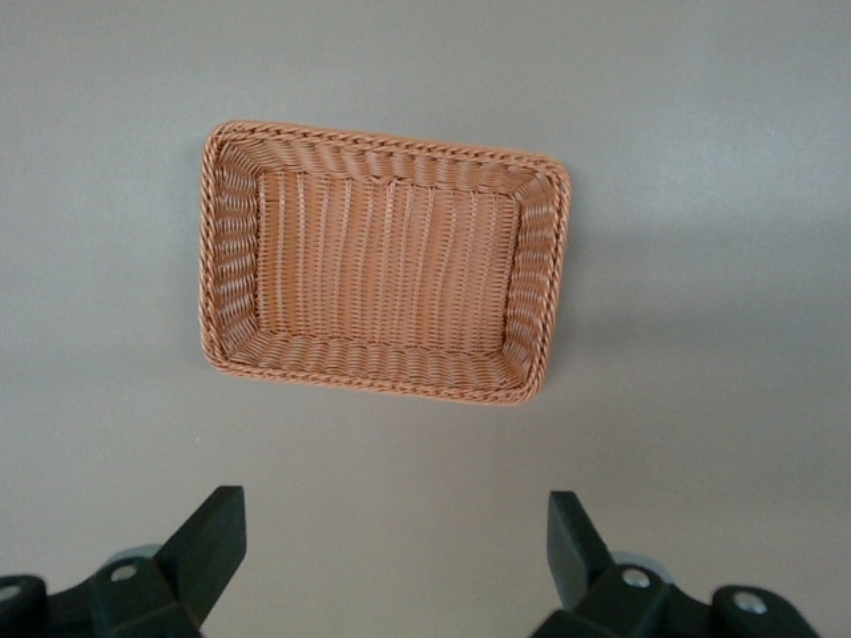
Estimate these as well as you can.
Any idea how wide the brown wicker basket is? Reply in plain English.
The brown wicker basket: about 9.6 inches.
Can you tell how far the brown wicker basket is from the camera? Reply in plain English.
I'd say 21.7 inches.
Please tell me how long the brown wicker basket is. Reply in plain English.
I'd say 13.6 inches.
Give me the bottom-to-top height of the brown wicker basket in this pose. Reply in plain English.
It's 2.5 inches tall.
